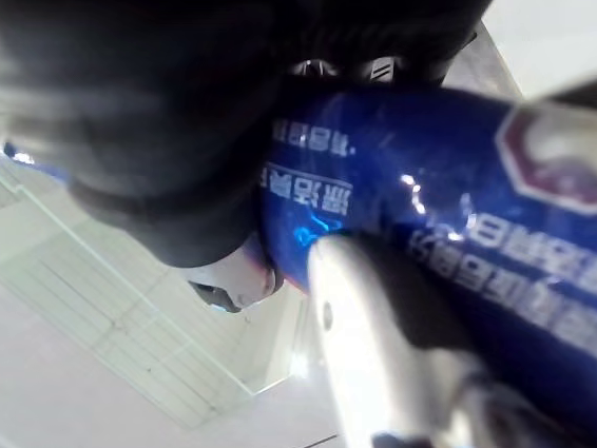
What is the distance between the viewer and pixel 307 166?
0.075 metres

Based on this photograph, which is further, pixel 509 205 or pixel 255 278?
pixel 255 278

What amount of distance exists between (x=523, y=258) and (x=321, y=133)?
44 millimetres

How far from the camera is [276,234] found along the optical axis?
8.6 centimetres

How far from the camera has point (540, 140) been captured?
5.0cm

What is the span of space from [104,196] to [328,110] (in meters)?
0.050

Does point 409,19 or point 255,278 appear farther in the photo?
point 255,278

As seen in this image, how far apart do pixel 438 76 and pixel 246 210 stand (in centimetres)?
5.8

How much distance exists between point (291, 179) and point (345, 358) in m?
0.043

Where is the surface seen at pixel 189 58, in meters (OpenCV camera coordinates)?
(-0.017, -0.025, 0.049)

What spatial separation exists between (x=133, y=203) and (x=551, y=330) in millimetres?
78

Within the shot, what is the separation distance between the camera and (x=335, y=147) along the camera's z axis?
2.71 inches

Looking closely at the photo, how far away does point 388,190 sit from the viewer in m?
0.063

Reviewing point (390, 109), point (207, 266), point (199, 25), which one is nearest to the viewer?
point (199, 25)

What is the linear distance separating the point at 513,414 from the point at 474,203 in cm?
3.2

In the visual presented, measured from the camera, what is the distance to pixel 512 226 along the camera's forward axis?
0.051 meters

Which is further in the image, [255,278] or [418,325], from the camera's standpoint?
[255,278]

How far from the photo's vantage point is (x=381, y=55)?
0.230 feet

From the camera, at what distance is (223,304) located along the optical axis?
10.3 centimetres

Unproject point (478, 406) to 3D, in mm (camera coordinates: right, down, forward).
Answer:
(25, 26, 45)

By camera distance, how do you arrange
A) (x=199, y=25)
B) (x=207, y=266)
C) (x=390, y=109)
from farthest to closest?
1. (x=207, y=266)
2. (x=390, y=109)
3. (x=199, y=25)

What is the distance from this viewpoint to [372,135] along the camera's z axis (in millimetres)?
63

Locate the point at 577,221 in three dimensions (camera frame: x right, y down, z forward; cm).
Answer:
(4.1, 0.0, 4.8)
